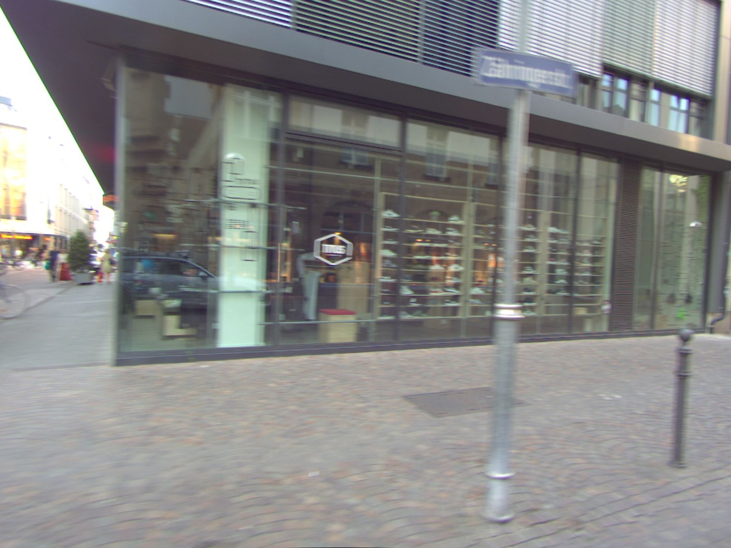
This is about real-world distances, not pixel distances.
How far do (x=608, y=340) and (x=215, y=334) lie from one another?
7557mm

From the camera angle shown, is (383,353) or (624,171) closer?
(383,353)

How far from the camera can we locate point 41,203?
5767cm

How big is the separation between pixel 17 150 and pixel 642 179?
68.1 meters

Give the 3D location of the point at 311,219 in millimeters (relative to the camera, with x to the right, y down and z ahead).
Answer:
(-2711, -2590, 22176)

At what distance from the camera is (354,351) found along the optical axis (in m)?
6.95

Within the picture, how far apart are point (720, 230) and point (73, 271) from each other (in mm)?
22916

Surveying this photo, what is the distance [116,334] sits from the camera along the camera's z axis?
6.57 m

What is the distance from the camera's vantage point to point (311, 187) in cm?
1715

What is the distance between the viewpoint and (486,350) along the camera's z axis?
25.0ft

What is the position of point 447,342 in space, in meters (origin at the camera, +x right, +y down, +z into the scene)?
(1.41, 1.14, 7.89)

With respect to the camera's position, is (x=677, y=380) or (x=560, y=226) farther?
(x=560, y=226)

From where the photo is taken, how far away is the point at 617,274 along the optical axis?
10015 mm

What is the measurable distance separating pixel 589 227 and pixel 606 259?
80 cm

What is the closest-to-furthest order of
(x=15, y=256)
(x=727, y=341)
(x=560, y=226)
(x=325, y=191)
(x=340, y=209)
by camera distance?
(x=560, y=226), (x=727, y=341), (x=325, y=191), (x=340, y=209), (x=15, y=256)

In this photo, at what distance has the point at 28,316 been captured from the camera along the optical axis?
30.2ft

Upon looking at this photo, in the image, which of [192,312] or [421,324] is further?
[421,324]

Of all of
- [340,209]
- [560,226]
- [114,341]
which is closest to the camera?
[114,341]

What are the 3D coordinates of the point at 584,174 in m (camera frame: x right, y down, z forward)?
(4.78, -2.09, 10.12)

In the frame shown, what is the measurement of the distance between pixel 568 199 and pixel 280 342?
782 centimetres

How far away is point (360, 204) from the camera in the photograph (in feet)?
60.9

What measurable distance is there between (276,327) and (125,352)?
2.02 metres

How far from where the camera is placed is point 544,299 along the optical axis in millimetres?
11240
